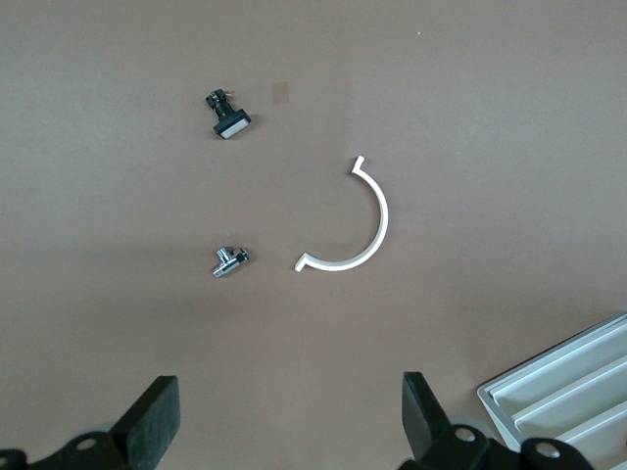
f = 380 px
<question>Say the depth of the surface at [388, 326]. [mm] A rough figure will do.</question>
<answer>607</answer>
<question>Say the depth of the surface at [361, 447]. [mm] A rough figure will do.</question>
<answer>641</answer>
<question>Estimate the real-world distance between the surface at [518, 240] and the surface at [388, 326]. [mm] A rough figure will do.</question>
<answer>243</answer>
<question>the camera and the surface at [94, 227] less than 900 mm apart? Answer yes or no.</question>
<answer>Yes</answer>
